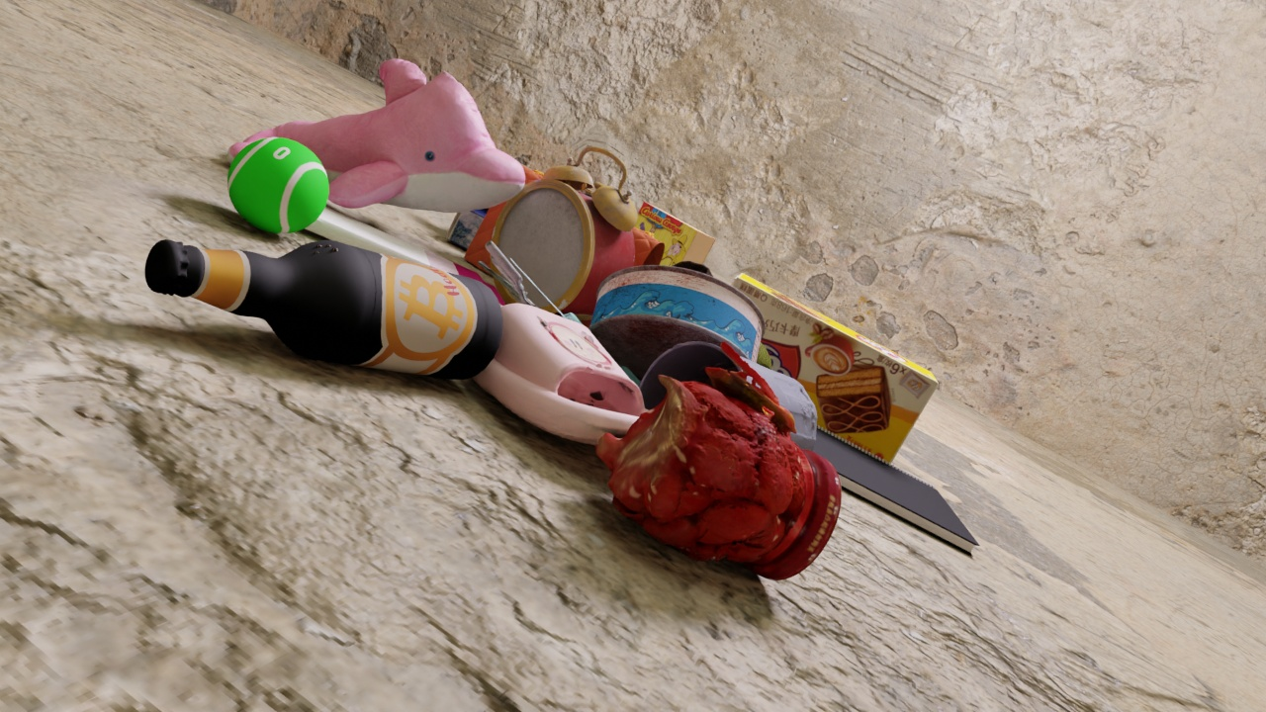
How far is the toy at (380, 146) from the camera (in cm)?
79.4
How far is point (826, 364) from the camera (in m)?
0.917
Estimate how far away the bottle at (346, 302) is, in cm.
45.0
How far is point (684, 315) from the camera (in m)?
0.655
